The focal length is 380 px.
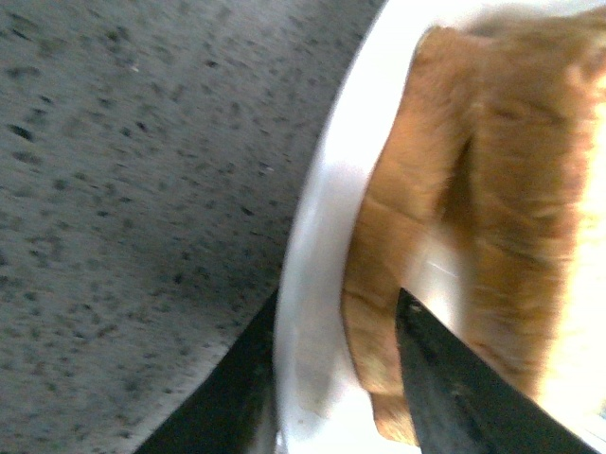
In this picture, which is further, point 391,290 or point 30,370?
point 391,290

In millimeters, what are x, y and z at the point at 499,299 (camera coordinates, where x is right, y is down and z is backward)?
(47, 16, -90)

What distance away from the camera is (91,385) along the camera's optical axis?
8.2 centimetres

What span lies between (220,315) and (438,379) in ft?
0.173

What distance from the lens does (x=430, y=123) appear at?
82 mm

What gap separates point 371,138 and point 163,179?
0.145 ft

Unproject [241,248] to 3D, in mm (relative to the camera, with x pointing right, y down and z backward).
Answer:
(-15, 4, -93)

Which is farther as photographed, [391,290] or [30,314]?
[391,290]

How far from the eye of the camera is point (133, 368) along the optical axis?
86 millimetres

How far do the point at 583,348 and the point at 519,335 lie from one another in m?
0.021

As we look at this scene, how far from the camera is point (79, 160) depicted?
0.216ft

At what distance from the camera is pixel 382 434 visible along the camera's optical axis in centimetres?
12.3

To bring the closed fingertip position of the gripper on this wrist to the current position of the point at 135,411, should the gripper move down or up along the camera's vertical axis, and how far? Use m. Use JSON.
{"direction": "down", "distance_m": 0.025}

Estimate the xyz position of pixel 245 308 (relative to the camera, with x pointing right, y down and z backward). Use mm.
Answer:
(-15, 20, -99)

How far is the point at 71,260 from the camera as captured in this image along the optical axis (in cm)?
7.0

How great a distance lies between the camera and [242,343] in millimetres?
78

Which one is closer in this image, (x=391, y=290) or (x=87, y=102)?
(x=87, y=102)

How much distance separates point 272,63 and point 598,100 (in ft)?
0.209

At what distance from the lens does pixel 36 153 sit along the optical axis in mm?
62

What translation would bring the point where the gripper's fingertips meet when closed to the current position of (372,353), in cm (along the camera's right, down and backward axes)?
(0.9, 1.5, -0.3)

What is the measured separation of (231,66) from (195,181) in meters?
0.025

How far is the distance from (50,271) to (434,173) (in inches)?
3.15

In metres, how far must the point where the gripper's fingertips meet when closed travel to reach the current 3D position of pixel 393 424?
0.049

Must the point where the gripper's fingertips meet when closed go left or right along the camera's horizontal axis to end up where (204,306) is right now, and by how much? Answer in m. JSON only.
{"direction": "left", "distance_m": 0.034}

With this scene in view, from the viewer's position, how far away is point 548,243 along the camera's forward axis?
79 mm
